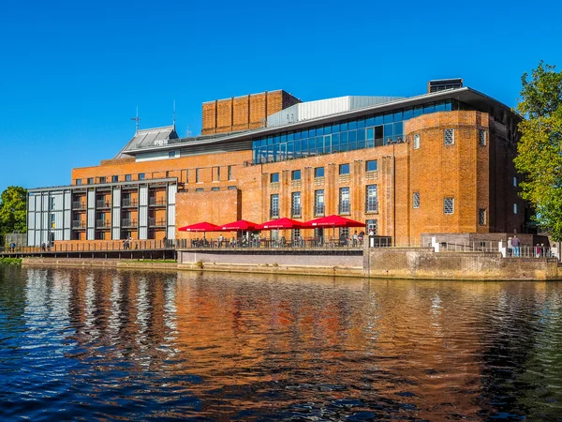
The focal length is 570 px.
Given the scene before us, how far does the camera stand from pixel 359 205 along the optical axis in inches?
2180

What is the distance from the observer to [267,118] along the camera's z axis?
71.9 meters

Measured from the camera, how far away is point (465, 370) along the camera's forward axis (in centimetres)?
1364

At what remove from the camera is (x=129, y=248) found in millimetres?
73438

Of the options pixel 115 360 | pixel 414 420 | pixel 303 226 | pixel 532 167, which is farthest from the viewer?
pixel 303 226

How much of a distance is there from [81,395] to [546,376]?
10388 millimetres

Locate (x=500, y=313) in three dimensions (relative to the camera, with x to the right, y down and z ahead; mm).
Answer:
(9038, 4220, 23375)

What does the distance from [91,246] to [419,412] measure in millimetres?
74390

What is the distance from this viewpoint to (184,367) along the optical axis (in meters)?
14.0

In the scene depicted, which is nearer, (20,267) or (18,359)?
(18,359)

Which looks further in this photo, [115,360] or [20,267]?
[20,267]

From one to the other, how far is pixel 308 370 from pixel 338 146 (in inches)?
1820

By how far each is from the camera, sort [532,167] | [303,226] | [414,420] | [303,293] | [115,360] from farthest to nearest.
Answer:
[303,226] > [532,167] > [303,293] > [115,360] > [414,420]

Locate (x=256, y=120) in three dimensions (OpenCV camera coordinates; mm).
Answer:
(-3457, -12590, 79125)

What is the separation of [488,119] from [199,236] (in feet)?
122

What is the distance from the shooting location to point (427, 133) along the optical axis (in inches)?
1927

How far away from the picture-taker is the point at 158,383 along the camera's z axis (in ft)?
41.3

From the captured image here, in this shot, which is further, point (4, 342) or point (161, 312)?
point (161, 312)

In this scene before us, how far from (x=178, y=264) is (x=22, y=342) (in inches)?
1735

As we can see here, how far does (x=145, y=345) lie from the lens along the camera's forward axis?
16781 mm

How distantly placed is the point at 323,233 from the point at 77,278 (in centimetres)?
2356

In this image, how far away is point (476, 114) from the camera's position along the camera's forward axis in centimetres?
4794

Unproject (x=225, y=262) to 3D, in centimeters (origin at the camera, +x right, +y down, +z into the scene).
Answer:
(-575, 527, 5862)
